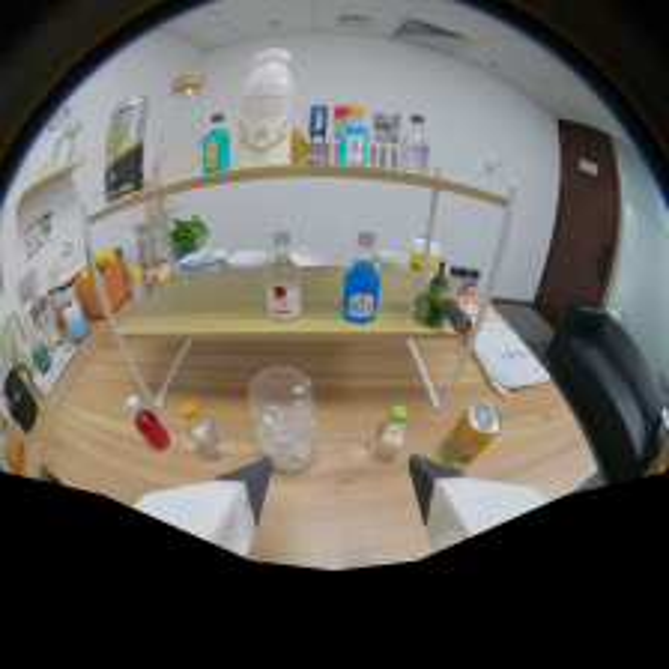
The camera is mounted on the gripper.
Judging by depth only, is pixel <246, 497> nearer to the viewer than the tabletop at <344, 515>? yes
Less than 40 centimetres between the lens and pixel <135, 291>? no
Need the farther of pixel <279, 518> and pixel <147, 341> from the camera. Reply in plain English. Pixel <147, 341> sits farther back.
